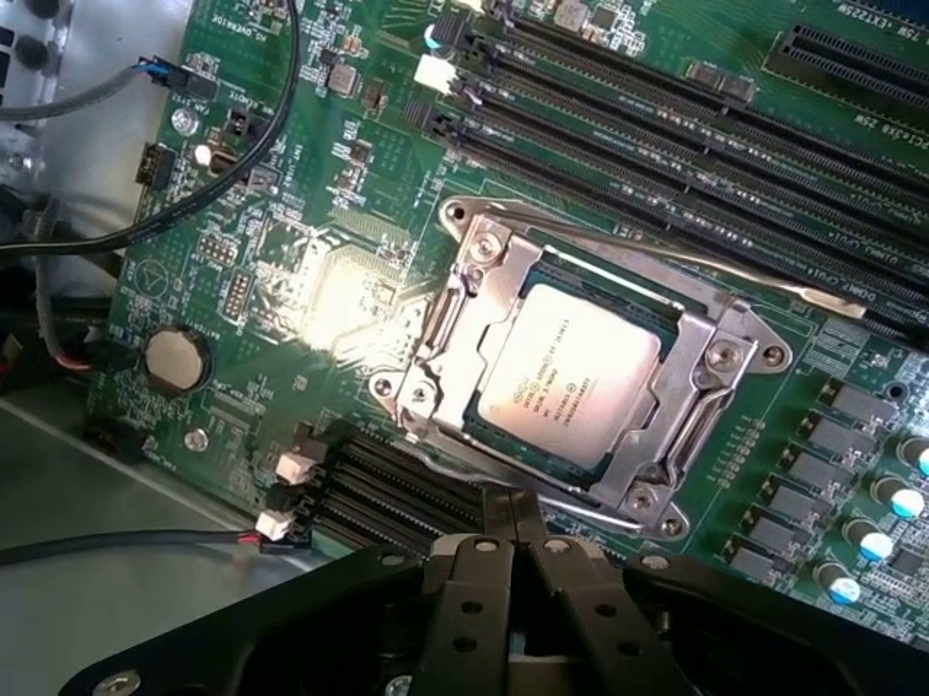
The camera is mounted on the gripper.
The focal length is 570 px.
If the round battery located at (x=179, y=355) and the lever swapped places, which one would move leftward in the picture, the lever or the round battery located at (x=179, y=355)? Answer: The lever
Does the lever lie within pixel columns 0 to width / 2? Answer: No
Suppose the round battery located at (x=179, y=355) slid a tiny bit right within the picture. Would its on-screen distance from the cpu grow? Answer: No
